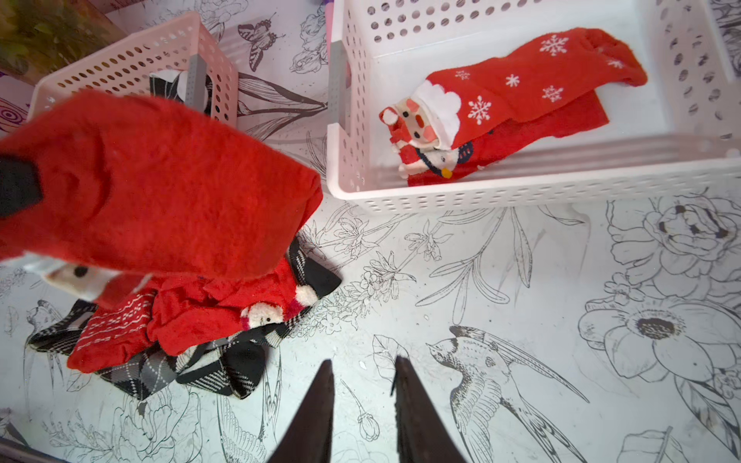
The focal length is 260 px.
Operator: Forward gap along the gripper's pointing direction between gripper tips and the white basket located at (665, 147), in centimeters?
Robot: Approx. 16.5cm
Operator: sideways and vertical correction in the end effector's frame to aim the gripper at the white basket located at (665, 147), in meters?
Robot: Right by 0.254m; up by 0.046m
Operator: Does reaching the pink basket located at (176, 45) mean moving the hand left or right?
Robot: Left
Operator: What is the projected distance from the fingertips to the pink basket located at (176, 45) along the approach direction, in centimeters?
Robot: Approx. 34.5cm
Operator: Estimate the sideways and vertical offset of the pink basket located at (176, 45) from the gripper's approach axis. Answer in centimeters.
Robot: Left by 25.3cm; up by 13.5cm
